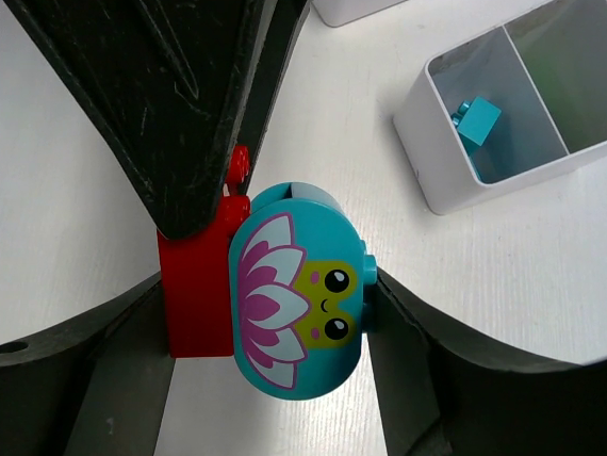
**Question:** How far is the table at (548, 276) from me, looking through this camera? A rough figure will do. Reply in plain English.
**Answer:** I'd say 0.32m.

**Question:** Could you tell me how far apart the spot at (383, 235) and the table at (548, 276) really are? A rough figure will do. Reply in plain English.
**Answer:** Looks like 0.13m.

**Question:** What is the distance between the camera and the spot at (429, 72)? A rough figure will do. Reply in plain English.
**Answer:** 0.29m or so.

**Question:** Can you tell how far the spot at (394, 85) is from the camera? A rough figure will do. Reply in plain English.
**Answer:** Roughly 0.35m from the viewpoint.

